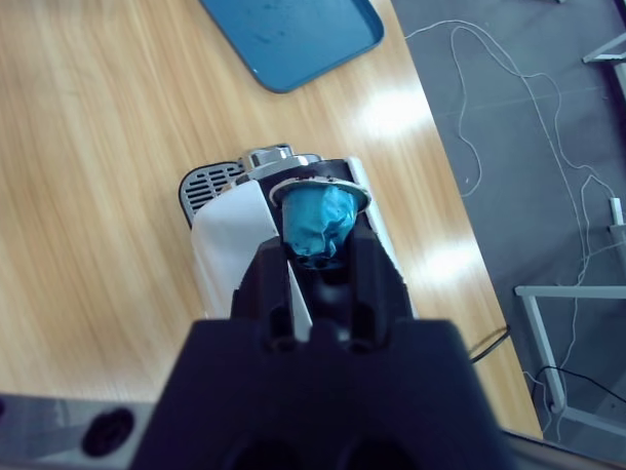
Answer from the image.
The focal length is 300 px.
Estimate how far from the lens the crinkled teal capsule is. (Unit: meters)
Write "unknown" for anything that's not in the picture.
0.100 meters.

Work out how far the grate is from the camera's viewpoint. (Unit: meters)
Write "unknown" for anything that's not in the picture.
0.311 meters.

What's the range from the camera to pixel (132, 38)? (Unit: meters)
0.333 meters.

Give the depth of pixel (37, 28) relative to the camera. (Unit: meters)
0.298 meters.

